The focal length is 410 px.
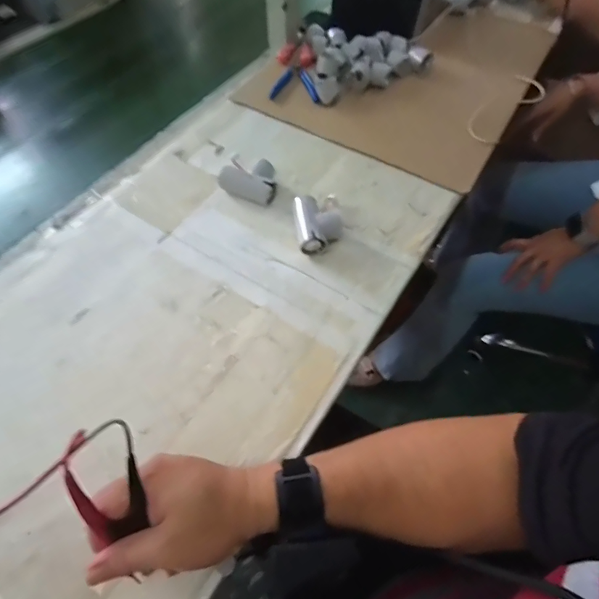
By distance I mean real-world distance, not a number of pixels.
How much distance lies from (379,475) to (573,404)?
1065 millimetres

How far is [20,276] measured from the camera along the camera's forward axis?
0.499m

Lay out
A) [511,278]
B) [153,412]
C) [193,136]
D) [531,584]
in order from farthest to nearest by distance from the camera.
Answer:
[511,278]
[193,136]
[153,412]
[531,584]

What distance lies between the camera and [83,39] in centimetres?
89.2

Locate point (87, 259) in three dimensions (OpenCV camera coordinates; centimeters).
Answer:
(-26.5, -5.0, 50.8)

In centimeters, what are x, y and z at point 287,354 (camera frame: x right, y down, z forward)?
(-1.3, 5.9, 44.2)

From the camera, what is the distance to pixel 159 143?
2.048 ft

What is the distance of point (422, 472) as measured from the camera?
1.026 ft

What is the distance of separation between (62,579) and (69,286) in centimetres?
30.0

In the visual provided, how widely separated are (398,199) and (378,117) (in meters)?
0.191

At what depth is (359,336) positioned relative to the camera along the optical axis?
453 mm

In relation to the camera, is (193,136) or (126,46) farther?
(126,46)

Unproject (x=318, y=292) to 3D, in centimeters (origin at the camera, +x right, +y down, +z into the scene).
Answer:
(2.3, -0.8, 48.6)

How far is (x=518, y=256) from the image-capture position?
76.7 centimetres

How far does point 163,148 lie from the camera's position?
0.616 m

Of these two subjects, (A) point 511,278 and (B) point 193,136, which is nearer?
(B) point 193,136

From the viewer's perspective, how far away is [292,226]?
1.751 feet

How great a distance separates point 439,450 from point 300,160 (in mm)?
438

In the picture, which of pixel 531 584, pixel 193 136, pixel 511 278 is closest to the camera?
pixel 531 584

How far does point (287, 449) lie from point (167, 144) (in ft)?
1.577

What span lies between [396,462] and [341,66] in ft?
2.047

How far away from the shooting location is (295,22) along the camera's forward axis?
74.5 cm

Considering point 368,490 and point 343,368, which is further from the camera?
point 343,368
